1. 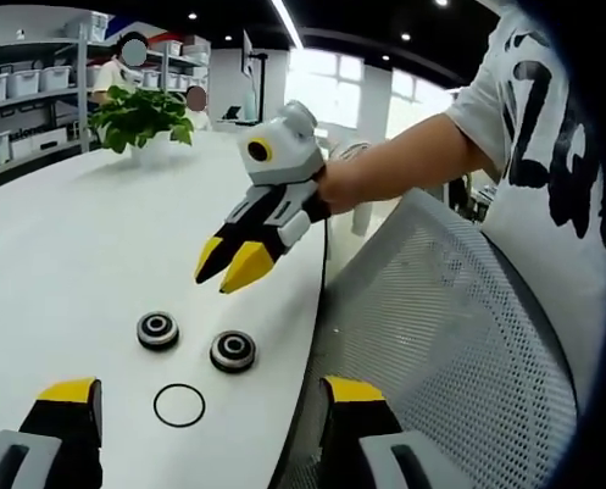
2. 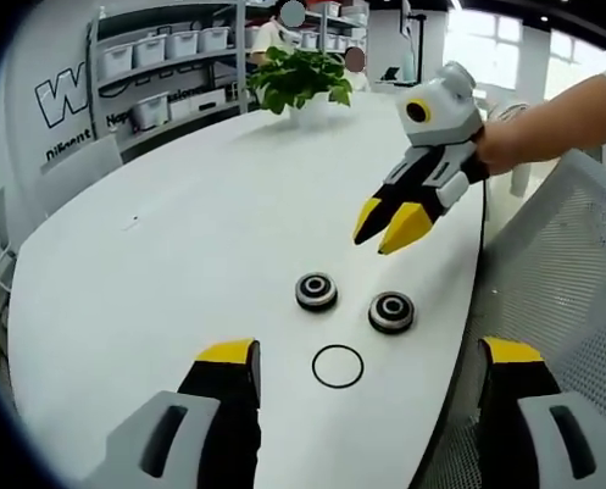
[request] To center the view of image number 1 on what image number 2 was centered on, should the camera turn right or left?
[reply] left
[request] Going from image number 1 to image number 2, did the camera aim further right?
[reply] no
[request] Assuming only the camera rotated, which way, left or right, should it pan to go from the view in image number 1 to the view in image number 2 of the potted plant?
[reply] left
